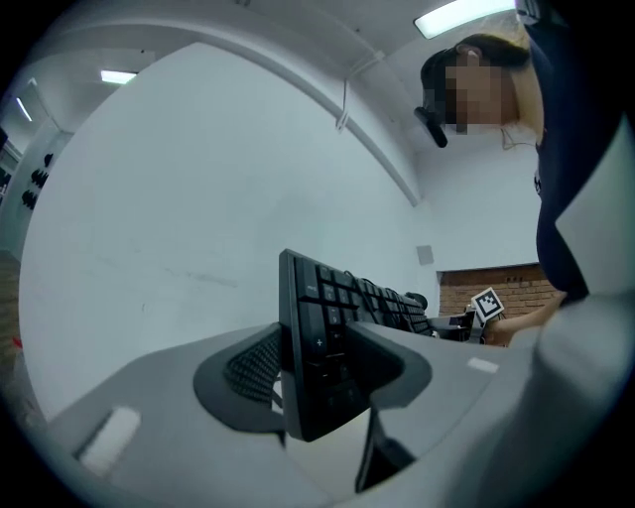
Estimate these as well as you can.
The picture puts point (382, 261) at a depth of 90 centimetres.
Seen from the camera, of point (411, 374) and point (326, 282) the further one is point (326, 282).
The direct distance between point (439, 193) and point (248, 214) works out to 210 centimetres.
